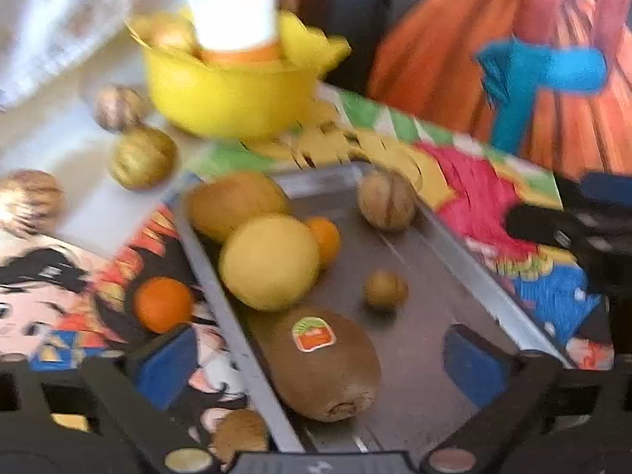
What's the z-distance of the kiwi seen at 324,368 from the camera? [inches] 8.1 inches.
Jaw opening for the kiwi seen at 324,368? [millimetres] 54 millimetres.
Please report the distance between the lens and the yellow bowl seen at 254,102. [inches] 15.2 inches.
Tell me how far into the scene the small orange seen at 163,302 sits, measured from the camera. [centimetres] 23.9 centimetres.
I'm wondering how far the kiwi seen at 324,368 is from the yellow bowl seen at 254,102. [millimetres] 258 millimetres.
